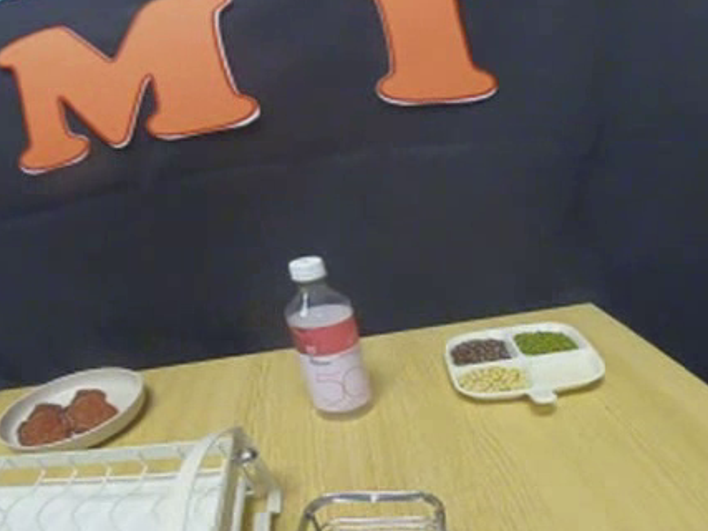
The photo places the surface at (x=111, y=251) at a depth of 676 millimetres.
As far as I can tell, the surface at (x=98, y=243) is 671 millimetres from the camera.
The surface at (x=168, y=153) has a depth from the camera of 654 millimetres.
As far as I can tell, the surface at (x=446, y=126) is 681 millimetres from the camera.
